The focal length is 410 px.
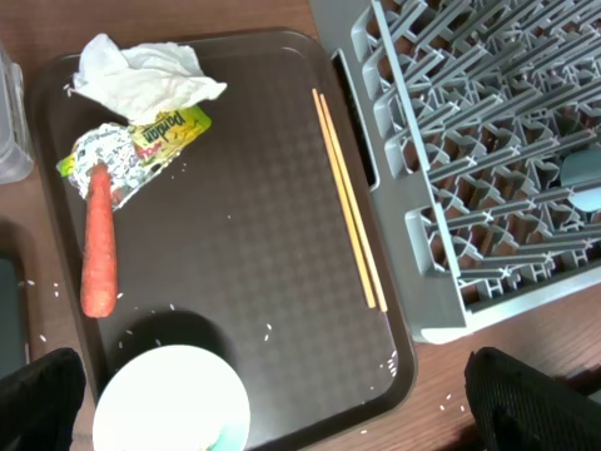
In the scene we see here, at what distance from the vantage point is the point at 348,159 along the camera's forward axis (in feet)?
1.424

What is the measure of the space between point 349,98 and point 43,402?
40.6 cm

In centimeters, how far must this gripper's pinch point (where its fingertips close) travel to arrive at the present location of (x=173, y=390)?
29.2

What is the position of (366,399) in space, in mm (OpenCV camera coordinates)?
(66, 175, 413)

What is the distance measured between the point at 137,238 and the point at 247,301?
118 millimetres

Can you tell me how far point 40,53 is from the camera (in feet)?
1.186

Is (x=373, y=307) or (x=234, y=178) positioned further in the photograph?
(x=373, y=307)

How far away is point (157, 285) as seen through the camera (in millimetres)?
365

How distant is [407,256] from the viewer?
0.402m

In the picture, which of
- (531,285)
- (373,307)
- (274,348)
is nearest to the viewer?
(274,348)

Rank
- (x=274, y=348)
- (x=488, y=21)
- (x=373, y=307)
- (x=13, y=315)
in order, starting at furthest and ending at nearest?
(x=488, y=21), (x=373, y=307), (x=274, y=348), (x=13, y=315)

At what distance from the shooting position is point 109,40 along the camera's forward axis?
365 mm

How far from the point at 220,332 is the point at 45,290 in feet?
0.516

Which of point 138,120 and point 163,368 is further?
point 138,120

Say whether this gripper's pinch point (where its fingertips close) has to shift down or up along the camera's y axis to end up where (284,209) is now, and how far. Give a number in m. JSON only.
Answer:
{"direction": "up", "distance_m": 0.050}

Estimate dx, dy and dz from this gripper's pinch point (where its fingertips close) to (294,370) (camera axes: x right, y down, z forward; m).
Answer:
(0.001, 0.106, 0.299)

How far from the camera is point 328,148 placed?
433 millimetres

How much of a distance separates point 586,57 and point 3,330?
72.7cm

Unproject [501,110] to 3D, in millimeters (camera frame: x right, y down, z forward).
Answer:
(228, -130, 474)

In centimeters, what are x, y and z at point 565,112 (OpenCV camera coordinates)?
(33.3, -14.3, 52.8)

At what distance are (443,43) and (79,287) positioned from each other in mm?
487

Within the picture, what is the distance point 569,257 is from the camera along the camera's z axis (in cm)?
50.2

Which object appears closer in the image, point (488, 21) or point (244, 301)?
point (244, 301)

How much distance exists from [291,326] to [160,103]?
244 millimetres

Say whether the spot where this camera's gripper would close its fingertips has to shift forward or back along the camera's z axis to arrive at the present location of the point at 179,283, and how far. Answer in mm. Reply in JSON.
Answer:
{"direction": "forward", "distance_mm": 276}

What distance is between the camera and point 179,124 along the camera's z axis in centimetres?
37.6

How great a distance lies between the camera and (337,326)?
413mm
